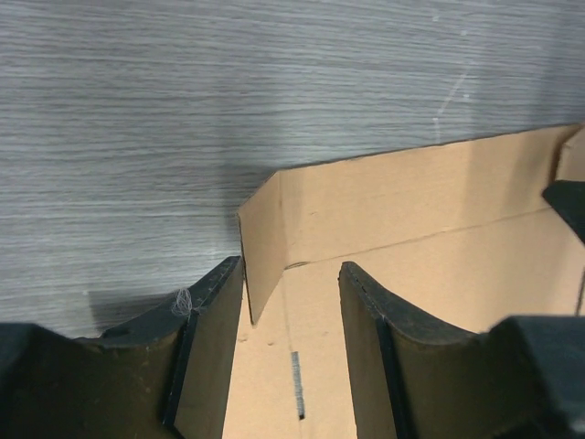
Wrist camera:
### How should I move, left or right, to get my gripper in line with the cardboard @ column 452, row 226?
right

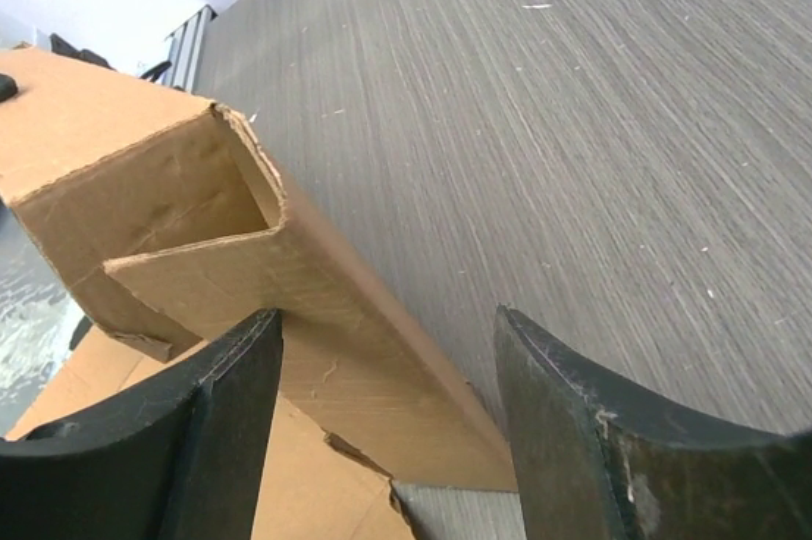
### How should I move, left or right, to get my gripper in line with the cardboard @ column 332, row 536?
left

